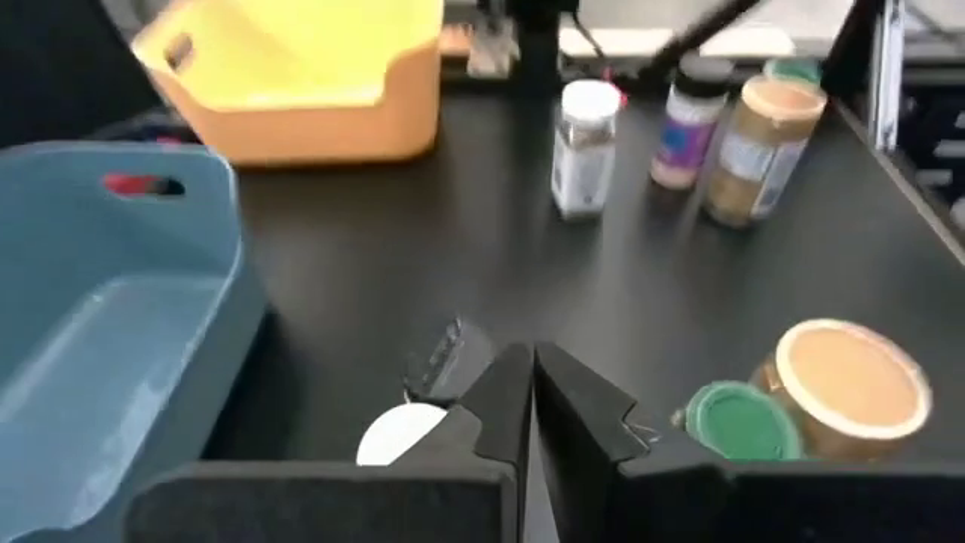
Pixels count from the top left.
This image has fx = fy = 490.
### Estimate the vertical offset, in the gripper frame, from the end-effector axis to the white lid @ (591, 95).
The up/down move of the end effector in its own frame that lines it up with the white lid @ (591, 95) is 0.058 m up.

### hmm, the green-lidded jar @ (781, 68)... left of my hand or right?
That's right.

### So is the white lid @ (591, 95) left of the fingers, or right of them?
Right, as far as I can tell.

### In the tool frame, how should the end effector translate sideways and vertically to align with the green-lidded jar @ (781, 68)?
You'd move 0.239 m to the right and 0.081 m up.

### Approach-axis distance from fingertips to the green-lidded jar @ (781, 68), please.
0.350 m.

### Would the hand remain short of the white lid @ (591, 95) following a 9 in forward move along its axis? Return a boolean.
true

